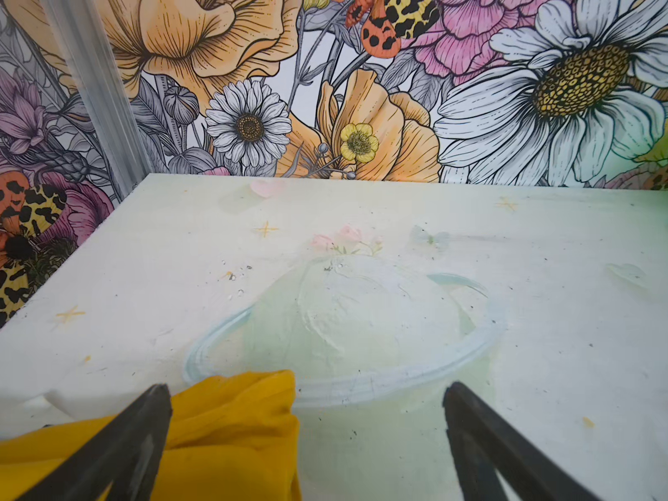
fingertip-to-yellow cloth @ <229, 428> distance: 2 inches
